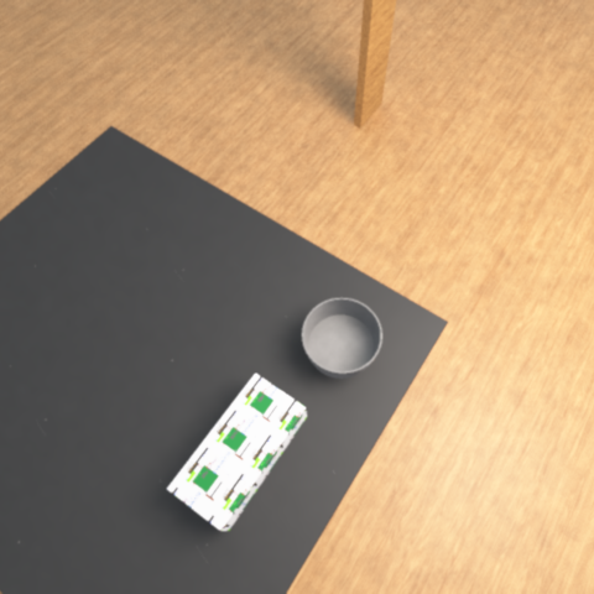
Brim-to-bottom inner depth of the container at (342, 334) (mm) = 56 mm
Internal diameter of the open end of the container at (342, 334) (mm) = 133 mm
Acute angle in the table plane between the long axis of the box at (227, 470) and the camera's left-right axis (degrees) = 54°
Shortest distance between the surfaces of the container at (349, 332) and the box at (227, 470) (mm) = 71 mm
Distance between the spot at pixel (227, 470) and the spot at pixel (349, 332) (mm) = 319 mm
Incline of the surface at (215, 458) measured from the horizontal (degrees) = 0°
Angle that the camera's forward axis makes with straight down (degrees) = 25°
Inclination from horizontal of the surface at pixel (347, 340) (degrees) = 0°
